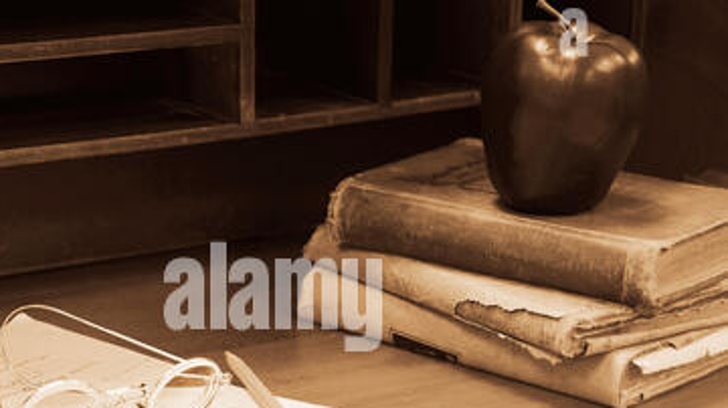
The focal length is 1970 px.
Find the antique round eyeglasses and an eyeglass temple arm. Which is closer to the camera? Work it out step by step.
Antique round eyeglasses: at (85, 400), depth ≈ 111.1 cm
Eyeglass temple arm: at (92, 326), depth ≈ 124.5 cm
Depths: 111.1 < 124.5
Closer to the camera: antique round eyeglasses
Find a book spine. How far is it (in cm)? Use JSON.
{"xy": [494, 243], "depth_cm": 117.7}
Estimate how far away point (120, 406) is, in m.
1.115
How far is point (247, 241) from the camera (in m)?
1.501
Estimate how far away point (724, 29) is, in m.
1.419
